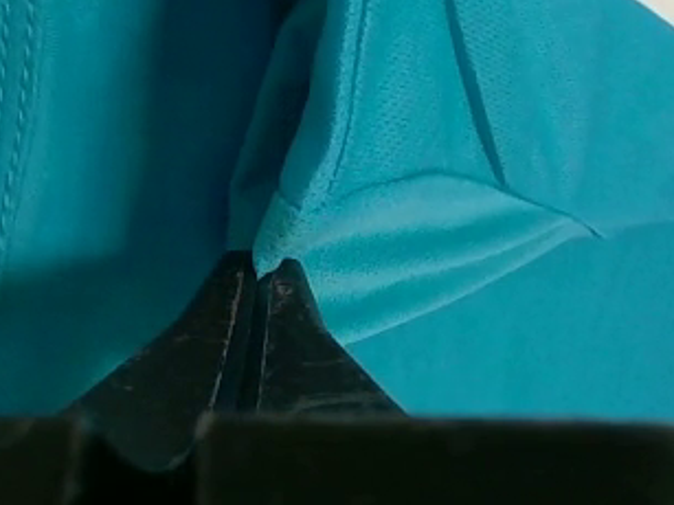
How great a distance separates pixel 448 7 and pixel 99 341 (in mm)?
107

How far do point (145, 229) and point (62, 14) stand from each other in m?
0.043

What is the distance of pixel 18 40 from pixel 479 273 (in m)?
0.167

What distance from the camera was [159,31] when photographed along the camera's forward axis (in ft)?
0.483

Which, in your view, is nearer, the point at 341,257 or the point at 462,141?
the point at 341,257

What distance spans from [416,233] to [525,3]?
7.4cm

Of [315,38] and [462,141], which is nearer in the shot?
[315,38]

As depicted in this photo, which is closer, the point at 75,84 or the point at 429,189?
the point at 75,84

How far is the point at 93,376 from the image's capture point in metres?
0.154

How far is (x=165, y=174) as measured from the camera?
15.6cm

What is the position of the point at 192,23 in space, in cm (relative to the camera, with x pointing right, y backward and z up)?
(-2.6, -15.1, 4.1)

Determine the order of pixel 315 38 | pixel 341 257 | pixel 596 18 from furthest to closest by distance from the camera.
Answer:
pixel 596 18
pixel 341 257
pixel 315 38

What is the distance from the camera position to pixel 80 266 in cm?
14.6

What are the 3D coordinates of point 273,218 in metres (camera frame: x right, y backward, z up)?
(-0.011, -0.149, 0.006)

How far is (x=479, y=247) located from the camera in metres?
0.249

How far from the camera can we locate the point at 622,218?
34.6cm

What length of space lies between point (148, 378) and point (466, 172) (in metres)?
0.151

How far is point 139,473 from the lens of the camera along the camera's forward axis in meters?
0.043

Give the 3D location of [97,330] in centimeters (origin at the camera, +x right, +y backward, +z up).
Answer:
(-4.3, -15.3, -1.4)

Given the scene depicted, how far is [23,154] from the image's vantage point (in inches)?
5.15

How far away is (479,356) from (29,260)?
18.4 cm

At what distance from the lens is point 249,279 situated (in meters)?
0.129

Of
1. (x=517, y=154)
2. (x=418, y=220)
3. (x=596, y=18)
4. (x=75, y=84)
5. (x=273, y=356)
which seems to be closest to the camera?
(x=273, y=356)
